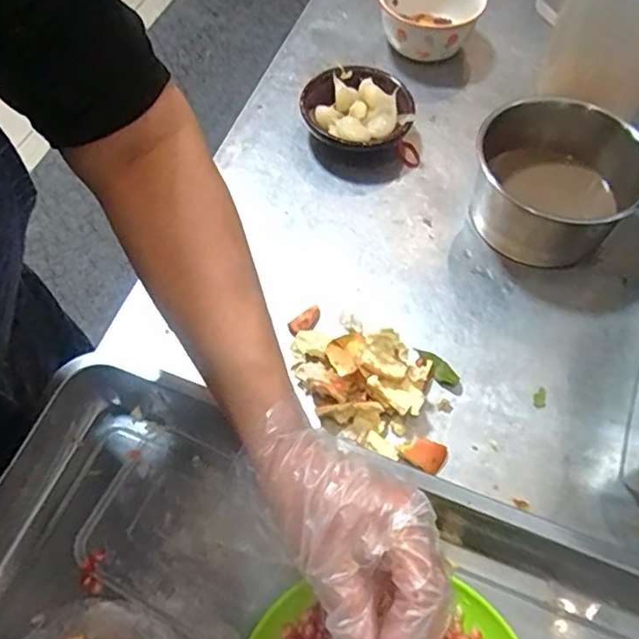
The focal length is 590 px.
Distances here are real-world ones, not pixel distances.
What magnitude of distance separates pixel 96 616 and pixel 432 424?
28.2 cm

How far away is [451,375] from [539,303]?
118 mm

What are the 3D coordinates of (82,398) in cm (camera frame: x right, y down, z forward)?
(-18.2, 6.1, 45.4)

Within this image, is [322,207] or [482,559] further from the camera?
[322,207]

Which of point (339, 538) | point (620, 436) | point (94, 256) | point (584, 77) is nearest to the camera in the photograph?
point (339, 538)

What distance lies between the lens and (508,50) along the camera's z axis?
0.733 metres

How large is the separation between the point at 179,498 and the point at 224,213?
227 mm

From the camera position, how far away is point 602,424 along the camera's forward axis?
0.482 meters

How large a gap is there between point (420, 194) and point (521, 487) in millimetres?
312

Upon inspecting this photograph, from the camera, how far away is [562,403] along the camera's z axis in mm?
495

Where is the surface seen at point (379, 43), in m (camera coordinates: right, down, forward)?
(0.077, -0.351, 0.742)

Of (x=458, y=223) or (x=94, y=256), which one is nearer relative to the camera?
(x=458, y=223)

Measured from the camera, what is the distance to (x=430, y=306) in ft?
1.791

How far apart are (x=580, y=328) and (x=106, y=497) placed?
424 mm

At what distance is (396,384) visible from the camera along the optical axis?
477 millimetres

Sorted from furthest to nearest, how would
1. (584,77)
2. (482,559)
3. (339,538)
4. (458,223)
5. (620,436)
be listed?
(584,77) → (458,223) → (620,436) → (482,559) → (339,538)

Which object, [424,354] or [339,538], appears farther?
[424,354]

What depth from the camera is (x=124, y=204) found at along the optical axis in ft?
1.102

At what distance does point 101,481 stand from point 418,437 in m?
0.250

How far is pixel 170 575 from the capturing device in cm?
41.5

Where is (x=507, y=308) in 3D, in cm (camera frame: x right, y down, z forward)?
(17.4, -1.0, 54.2)

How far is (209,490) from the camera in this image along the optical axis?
448 millimetres

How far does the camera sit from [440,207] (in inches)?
23.87
